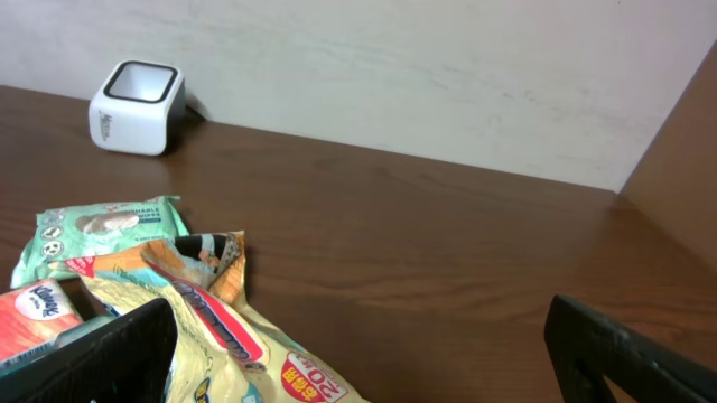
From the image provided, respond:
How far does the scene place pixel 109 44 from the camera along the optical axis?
50.4 cm

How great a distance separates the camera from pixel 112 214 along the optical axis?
0.986 feet

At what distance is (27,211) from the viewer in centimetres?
33.2

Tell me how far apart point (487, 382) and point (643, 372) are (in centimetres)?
23.7

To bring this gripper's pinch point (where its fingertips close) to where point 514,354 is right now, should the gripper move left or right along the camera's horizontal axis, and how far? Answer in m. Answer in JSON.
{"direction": "right", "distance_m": 0.131}

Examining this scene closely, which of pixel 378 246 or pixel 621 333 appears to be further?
pixel 378 246

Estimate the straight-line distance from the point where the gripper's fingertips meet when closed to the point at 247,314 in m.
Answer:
0.212

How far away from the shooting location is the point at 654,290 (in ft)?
1.332

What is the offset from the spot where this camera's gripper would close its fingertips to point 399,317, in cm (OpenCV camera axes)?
(3.7, 6.5, 21.3)

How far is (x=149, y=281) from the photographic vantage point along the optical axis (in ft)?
0.750

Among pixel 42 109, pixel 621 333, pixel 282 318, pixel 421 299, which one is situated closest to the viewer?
pixel 621 333

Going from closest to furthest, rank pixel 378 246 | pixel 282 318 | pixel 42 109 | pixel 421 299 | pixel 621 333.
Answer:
pixel 621 333
pixel 282 318
pixel 421 299
pixel 378 246
pixel 42 109

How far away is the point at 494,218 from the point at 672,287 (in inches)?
8.28

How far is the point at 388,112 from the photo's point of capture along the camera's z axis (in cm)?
54.3

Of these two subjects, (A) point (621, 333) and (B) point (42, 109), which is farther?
(B) point (42, 109)

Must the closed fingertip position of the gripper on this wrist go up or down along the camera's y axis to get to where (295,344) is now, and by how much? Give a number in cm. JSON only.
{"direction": "down", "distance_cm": 7.0}

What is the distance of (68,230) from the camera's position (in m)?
0.283

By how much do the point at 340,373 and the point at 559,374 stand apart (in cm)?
19.6

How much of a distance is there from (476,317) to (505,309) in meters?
0.036

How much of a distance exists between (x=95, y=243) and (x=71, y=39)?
1.284 ft

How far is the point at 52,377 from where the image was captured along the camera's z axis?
5.5 cm

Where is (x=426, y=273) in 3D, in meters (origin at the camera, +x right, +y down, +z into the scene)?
(0.070, 0.073, 0.360)

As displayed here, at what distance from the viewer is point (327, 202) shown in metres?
0.432

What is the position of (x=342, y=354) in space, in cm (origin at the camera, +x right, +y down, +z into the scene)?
(-1.0, 11.4, 26.8)

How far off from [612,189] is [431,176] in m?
0.328

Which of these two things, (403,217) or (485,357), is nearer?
(485,357)

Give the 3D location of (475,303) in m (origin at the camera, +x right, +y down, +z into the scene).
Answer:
(0.112, 0.097, 0.337)
